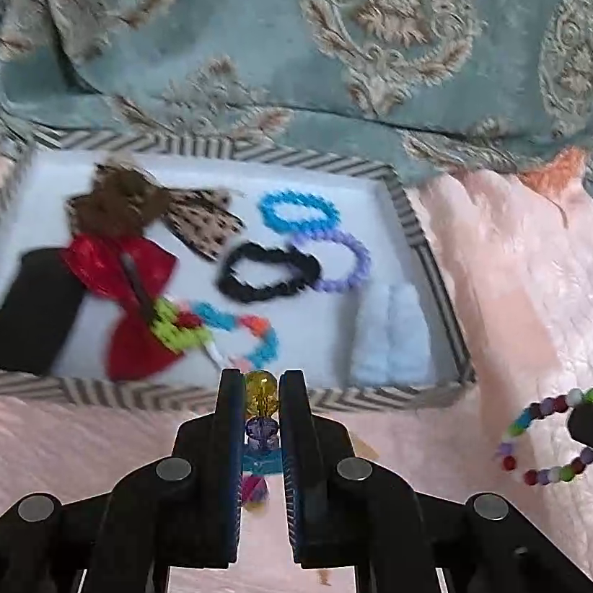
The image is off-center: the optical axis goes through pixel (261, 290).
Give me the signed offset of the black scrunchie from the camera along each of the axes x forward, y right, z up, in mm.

(325, 32, 11)

